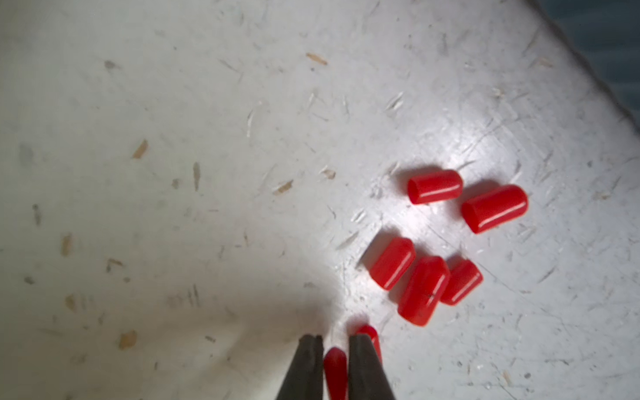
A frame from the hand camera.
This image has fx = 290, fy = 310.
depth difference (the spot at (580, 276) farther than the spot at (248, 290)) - 28 mm
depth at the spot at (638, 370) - 154 mm
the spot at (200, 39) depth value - 78 mm
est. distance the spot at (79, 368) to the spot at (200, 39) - 99 mm
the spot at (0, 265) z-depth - 84 mm
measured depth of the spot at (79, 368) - 96 mm
